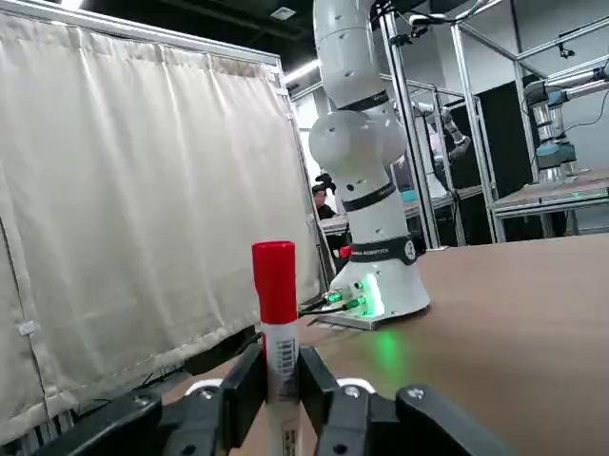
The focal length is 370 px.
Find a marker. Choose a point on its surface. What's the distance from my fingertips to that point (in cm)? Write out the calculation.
Where the fingertips would meet: at (285, 358), depth ≈ 15.6 cm
Marker: at (273, 256), depth ≈ 13.5 cm
Ahead = object depth - fingertip depth = 13.5 - 15.6 = -2.1 cm
Right of the fingertips ≈ -0.3 cm
Down from the fingertips ≈ -4.5 cm
Straight-line distance = √(ahead² + right² + down²) = √((-2.1)² + (-0.3)² + (-4.5)²) = 5.0 cm
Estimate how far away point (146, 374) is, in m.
1.146
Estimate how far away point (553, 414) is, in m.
0.343
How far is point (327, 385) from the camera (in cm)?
11.4
